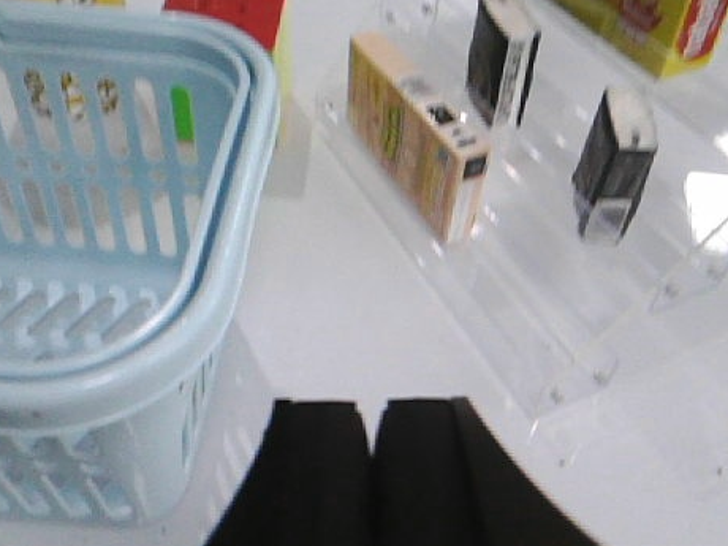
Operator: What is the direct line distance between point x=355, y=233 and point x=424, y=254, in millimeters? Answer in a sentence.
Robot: Point x=355, y=233 and point x=424, y=254 are 52 millimeters apart.
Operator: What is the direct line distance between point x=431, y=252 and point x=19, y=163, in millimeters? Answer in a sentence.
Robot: Point x=431, y=252 and point x=19, y=163 are 269 millimeters apart.
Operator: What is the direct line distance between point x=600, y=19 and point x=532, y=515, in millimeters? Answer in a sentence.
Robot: Point x=600, y=19 and point x=532, y=515 are 438 millimeters apart.
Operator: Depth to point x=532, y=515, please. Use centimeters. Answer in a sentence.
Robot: Point x=532, y=515 sits 8.6 centimeters from the camera.
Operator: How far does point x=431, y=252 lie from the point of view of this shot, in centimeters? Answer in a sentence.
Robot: From where the picture was taken, point x=431, y=252 is about 54.8 centimeters away.
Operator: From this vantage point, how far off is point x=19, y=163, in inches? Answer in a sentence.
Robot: From where the picture was taken, point x=19, y=163 is about 17.7 inches away.
